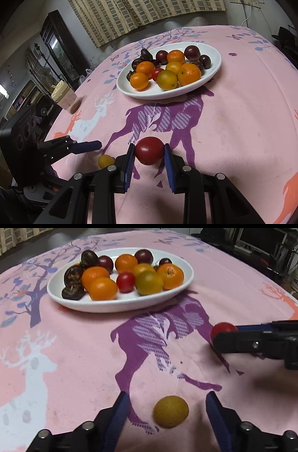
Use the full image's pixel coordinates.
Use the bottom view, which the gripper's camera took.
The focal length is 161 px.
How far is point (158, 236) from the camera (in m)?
0.526
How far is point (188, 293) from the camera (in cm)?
24.8
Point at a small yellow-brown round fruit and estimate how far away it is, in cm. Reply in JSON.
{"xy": [170, 412], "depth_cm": 11.3}
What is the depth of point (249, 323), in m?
0.222
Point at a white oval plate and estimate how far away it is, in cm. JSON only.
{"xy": [128, 304], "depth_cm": 17.2}
